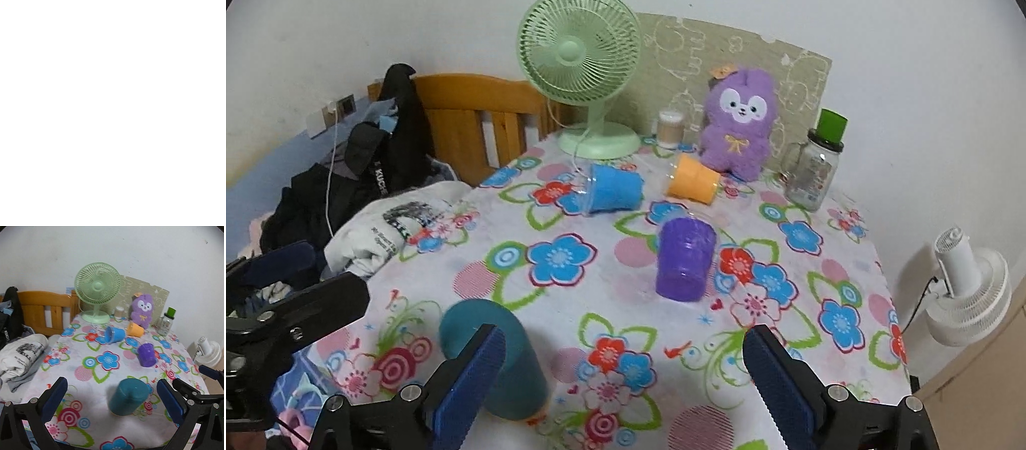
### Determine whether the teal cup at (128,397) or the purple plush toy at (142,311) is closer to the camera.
The teal cup

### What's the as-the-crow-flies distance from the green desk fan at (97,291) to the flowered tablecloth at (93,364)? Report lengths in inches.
12.6 inches

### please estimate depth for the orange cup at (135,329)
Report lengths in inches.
20.4 inches

